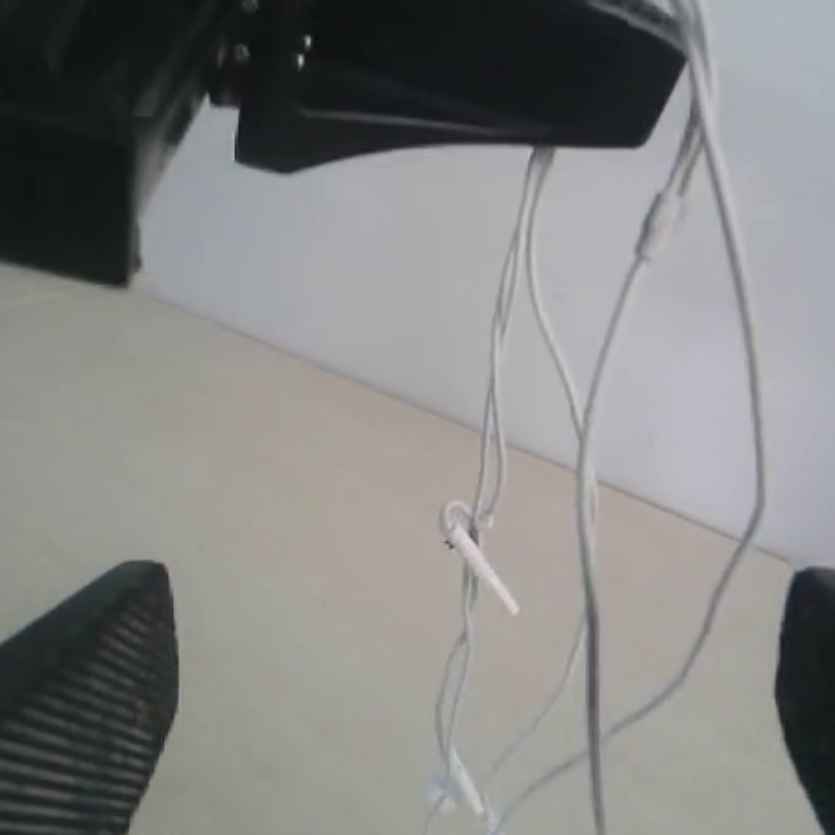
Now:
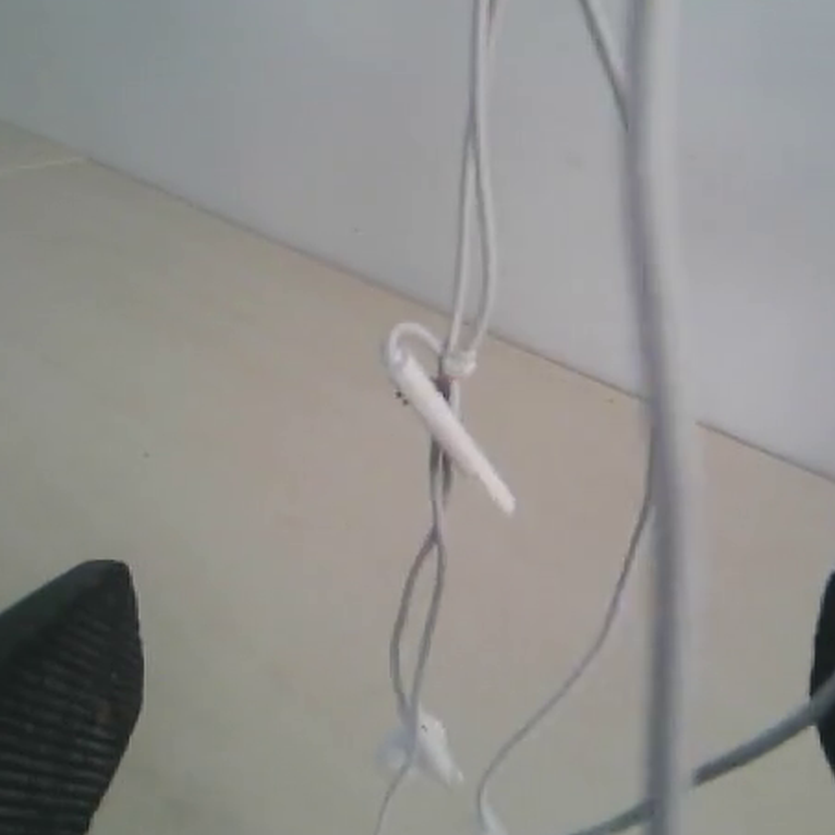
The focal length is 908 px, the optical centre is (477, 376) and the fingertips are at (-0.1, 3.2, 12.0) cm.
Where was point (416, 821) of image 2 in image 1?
out of view
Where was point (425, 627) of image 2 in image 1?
[456, 698]
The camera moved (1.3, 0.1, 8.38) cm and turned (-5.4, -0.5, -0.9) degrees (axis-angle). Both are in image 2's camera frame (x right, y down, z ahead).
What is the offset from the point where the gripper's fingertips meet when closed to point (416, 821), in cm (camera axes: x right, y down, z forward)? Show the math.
Same point in image 1: out of view, so can't triangulate
Depth ≈ 29.6 cm
Right of the camera ≈ -2.0 cm
Down from the camera ≈ 14.3 cm
Offset = (right, down, depth) − fingertips = (-2.0, 14.3, 29.6) − (-0.1, 3.2, 12.0) = (-1.9, 11.1, 17.6) cm
Would closing now pinch that exact spot? no
